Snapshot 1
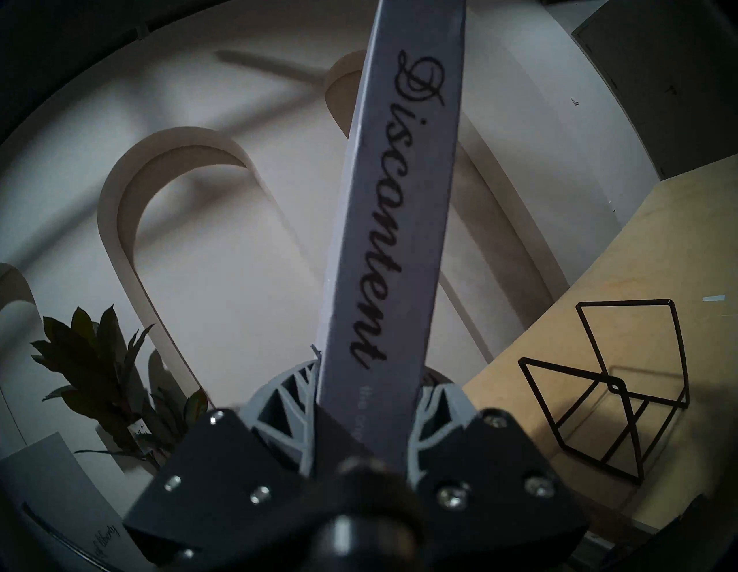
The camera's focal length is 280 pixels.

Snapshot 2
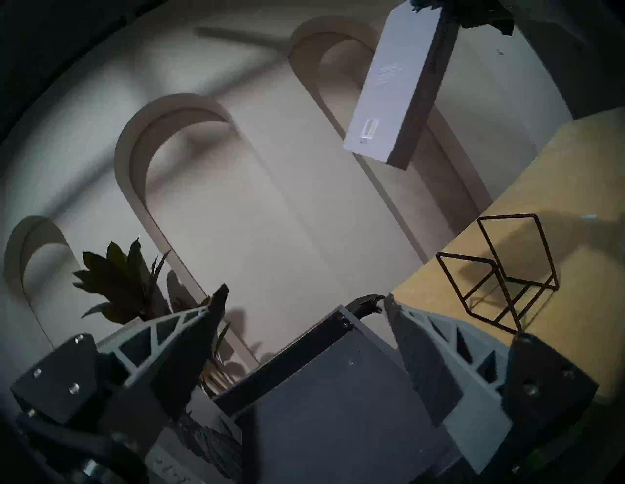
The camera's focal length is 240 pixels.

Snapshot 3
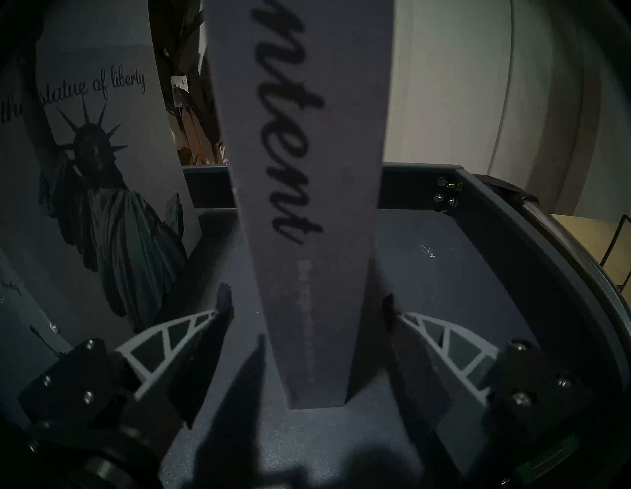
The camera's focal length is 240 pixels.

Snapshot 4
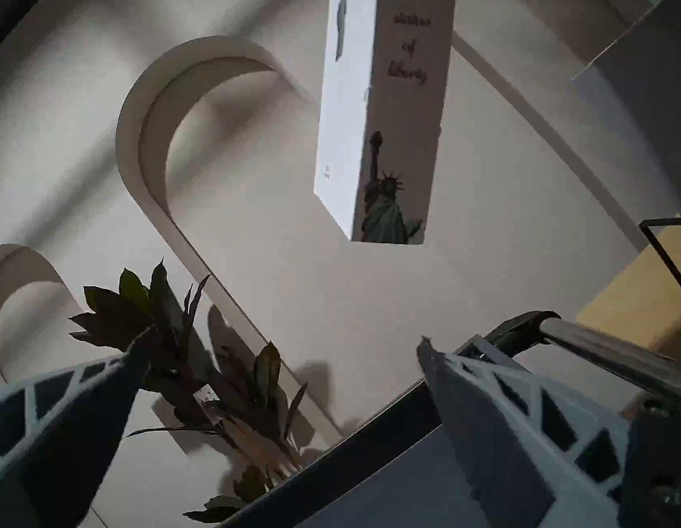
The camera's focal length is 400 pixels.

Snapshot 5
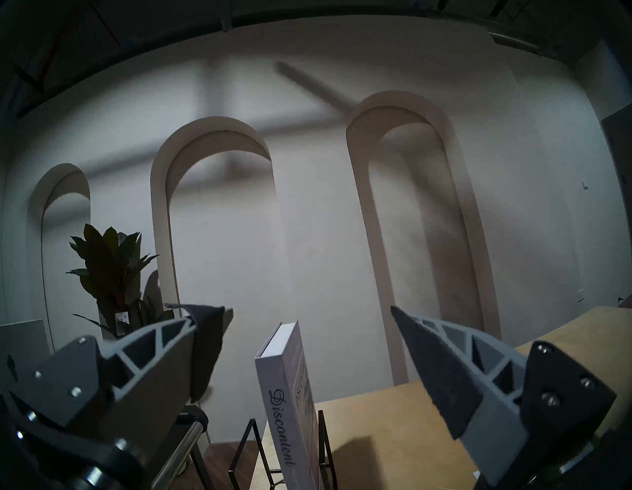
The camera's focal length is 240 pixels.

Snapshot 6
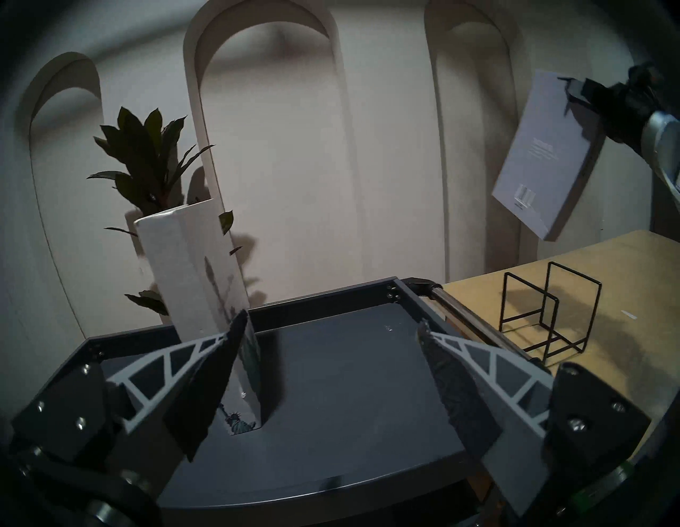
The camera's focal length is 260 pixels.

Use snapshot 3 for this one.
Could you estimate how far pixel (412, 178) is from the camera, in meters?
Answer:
That's 0.26 meters.
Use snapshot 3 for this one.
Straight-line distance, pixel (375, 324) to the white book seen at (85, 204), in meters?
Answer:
Roughly 0.19 meters.
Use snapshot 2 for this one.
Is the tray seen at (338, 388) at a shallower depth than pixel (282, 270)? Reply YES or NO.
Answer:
YES
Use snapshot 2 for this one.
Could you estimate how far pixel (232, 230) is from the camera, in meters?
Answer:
Roughly 1.55 meters.
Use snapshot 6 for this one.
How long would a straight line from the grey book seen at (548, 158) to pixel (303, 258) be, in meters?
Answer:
Close to 1.43 meters.
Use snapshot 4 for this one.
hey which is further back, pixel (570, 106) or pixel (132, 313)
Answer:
Pixel (570, 106), it's more distant.
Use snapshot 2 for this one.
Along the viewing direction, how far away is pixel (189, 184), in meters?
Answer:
Somewhere near 1.50 meters.
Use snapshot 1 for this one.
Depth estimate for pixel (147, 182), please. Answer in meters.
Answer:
Somewhere near 1.34 meters.
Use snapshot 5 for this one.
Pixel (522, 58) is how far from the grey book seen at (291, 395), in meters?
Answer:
Just about 3.56 meters.
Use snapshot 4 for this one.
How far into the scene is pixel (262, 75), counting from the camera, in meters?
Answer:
1.62 meters, roughly.
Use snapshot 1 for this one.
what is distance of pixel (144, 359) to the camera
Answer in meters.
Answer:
Approximately 1.09 meters.
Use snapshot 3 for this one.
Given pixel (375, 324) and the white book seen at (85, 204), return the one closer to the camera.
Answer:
Should be the white book seen at (85, 204).
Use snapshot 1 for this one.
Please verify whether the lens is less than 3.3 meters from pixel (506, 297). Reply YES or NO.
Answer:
YES
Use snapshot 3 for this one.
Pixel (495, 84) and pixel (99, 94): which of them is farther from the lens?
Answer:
My answer is pixel (495, 84).
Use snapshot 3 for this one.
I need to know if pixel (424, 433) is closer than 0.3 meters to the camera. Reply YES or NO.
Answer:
YES
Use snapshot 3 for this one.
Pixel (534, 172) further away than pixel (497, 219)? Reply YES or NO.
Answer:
YES
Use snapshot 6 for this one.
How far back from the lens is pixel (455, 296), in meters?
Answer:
It's 0.66 meters away.
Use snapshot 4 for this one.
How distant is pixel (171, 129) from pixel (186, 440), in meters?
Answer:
Estimated: 1.33 meters.
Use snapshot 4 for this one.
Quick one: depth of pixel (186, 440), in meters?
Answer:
Maybe 1.49 meters.
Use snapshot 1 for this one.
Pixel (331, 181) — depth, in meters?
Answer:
Approximately 1.38 meters.
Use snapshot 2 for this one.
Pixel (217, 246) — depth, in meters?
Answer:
Roughly 1.53 meters.
